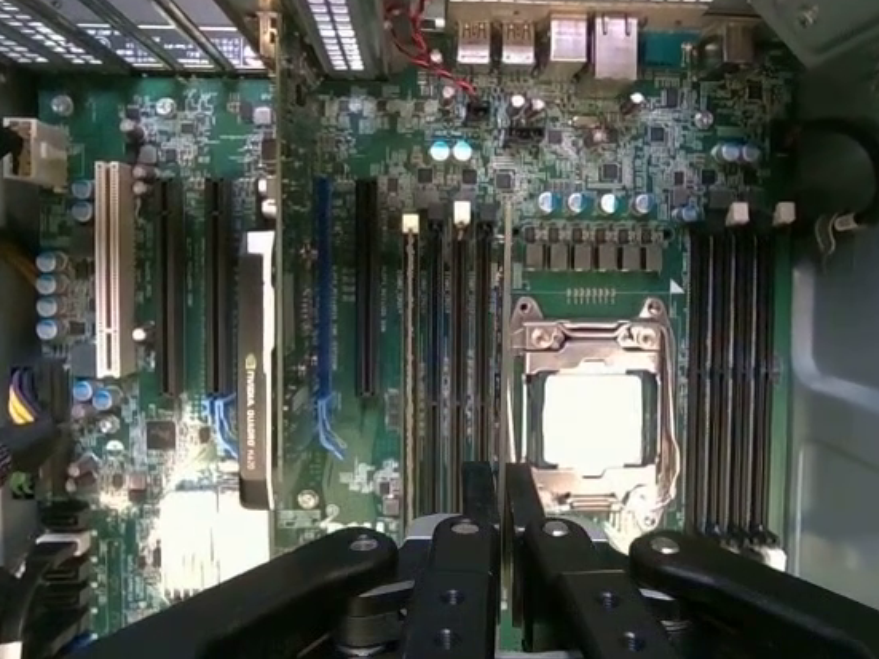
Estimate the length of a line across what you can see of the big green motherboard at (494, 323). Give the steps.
Actual span ≈ 30.9 cm
Opposite edges: (65, 357), (787, 301)
Span in pixels = √((787 − 65)² + (357 − 301)²) = 724 px
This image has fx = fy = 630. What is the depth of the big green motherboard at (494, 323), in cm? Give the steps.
Depth = focal length × actual span ÷ span in pixels = 630 × 30.9 ÷ 724 = 26.9 cm
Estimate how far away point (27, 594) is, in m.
0.230
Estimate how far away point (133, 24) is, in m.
0.209
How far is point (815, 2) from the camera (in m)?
0.198
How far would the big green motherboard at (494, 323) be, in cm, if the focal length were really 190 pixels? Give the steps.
Depth = focal length × actual span ÷ span in pixels = 190 × 30.9 ÷ 724 = 8.1 cm
